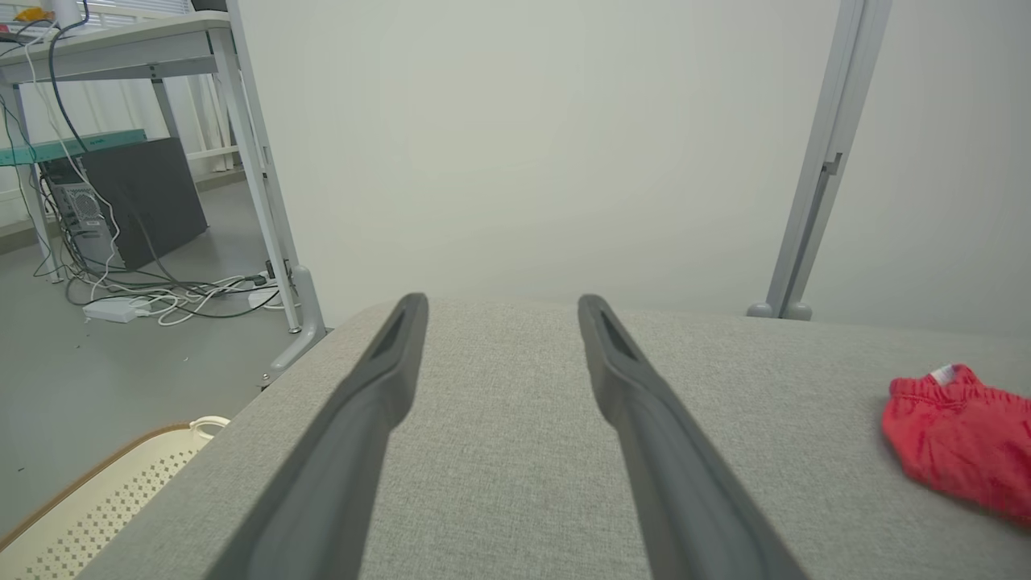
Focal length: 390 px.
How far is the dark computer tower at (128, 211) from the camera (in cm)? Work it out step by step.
Physical size ≈ 43.6 cm
Opposite edges: (108, 148), (145, 264)
Size in the image = √((145 - 108)² + (264 - 148)²) = 122 px
Depth = focal length · physical size / size in the image = 390 · 43.6 / 122 = 139.4 cm
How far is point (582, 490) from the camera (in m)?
0.236
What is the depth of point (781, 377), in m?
0.322
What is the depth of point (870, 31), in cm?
50.5
